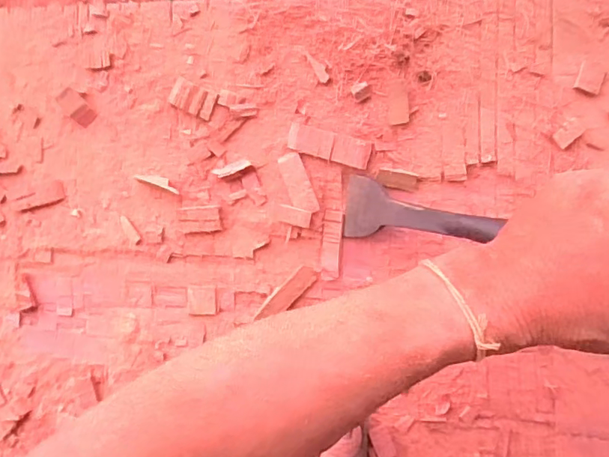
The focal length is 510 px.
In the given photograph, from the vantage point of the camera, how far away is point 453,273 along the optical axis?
25.5cm

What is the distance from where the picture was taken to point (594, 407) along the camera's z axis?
1.359 feet

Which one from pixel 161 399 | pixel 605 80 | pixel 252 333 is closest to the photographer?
pixel 161 399

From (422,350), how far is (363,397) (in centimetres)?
3.4

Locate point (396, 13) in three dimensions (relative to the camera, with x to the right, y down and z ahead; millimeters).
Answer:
(75, -176, 421)

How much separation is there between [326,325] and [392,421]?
0.791 feet

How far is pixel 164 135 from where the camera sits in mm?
459

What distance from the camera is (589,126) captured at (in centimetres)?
40.5

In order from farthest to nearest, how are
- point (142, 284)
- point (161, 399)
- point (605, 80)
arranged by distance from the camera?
point (142, 284), point (605, 80), point (161, 399)

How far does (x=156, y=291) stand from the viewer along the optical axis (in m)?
0.469

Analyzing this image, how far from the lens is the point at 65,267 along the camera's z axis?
1.566ft

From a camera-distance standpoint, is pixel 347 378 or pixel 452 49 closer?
pixel 347 378

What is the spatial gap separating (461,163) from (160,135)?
262 millimetres

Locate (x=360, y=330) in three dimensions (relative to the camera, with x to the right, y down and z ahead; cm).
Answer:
(2.6, 4.7, 23.7)

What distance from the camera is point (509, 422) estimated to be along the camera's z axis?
1.397ft

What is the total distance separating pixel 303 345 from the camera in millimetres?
235

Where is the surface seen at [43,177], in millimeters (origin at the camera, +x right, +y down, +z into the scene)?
(-243, -47, 475)

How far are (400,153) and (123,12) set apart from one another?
276 mm

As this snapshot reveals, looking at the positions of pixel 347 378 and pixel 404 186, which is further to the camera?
pixel 404 186

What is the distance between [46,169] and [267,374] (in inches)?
14.02

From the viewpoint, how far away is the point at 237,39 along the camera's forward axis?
0.447 m

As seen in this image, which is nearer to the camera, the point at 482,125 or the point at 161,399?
the point at 161,399

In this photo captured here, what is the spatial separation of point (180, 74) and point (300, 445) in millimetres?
339
